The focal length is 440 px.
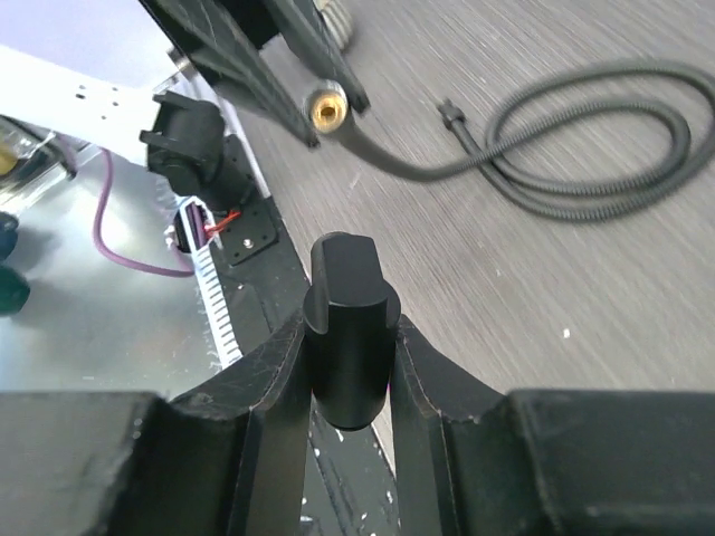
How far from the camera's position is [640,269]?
367 mm

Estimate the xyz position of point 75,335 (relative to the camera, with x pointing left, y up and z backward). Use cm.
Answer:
(37.6, -9.0, -57.4)

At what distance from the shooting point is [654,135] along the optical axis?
0.404m

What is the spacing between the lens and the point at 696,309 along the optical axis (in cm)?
34.2

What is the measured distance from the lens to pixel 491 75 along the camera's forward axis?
0.496m

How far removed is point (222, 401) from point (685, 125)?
18.70 inches

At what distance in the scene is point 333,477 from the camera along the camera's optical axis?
39.3 centimetres

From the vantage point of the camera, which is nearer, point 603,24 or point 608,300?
point 608,300

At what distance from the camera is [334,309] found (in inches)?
3.83

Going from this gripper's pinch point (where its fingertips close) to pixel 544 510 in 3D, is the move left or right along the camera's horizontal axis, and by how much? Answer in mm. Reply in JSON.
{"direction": "right", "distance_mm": 16}

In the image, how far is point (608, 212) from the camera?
38.4 cm

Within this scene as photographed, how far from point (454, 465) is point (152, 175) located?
2.254 feet

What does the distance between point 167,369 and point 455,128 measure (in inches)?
16.64

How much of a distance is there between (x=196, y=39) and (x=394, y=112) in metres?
0.350

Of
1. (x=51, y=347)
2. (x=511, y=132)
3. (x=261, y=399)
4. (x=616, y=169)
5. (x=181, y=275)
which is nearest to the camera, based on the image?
(x=261, y=399)

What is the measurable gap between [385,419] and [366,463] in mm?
42

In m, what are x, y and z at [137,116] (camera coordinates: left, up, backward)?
(0.216, 0.147, -0.423)

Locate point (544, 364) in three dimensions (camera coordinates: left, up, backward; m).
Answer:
(-0.156, -0.082, -0.367)

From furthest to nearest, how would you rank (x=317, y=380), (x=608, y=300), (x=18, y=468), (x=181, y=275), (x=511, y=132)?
(x=181, y=275) → (x=511, y=132) → (x=608, y=300) → (x=317, y=380) → (x=18, y=468)

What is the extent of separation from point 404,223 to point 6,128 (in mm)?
686

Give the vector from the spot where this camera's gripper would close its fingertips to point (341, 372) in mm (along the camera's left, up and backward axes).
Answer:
(2, -9, 36)

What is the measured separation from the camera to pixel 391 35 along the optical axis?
22.66 inches

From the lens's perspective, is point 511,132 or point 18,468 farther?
point 511,132

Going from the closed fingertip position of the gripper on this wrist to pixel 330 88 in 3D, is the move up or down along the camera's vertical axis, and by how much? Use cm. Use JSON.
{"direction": "up", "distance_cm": 9.8}

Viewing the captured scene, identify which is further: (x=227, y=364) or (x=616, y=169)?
(x=227, y=364)

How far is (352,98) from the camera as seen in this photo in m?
0.196

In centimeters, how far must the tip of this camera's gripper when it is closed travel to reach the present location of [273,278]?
35.9
